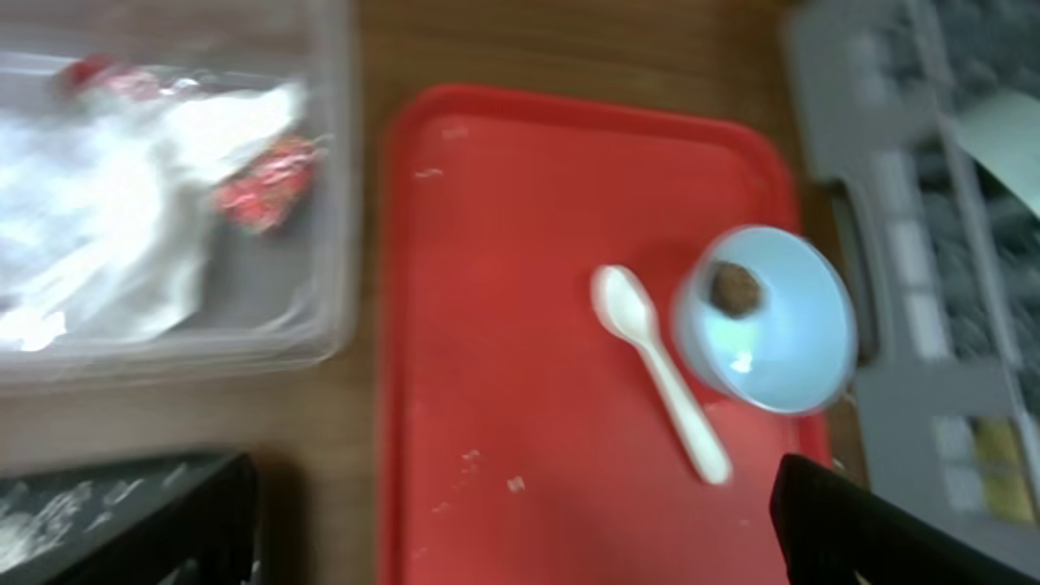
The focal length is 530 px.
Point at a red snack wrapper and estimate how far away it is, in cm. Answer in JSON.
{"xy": [257, 197], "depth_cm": 29.1}
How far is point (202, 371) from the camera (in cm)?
28.2
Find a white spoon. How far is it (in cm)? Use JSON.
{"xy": [623, 303], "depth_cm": 34.7}
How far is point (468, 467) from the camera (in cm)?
30.8
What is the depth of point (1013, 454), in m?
0.311
